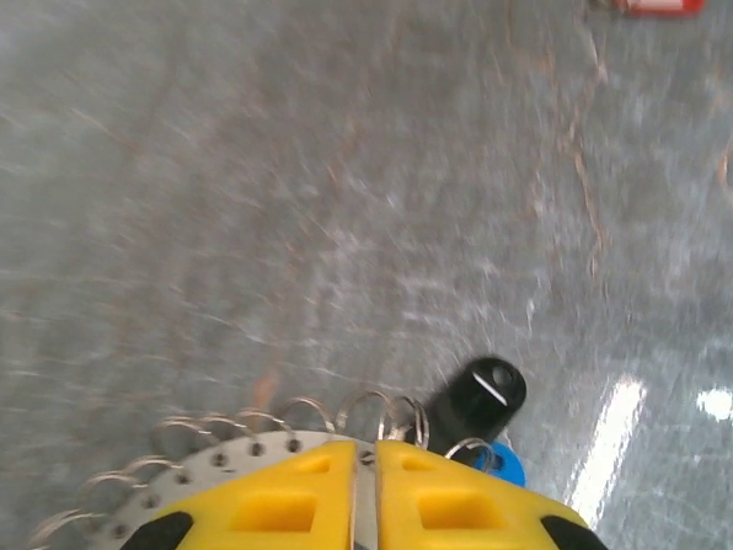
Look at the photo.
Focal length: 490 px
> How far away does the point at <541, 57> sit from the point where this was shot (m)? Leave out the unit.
0.228
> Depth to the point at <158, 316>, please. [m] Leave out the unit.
0.171
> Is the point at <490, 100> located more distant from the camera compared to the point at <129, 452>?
yep
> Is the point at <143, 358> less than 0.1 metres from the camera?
nope
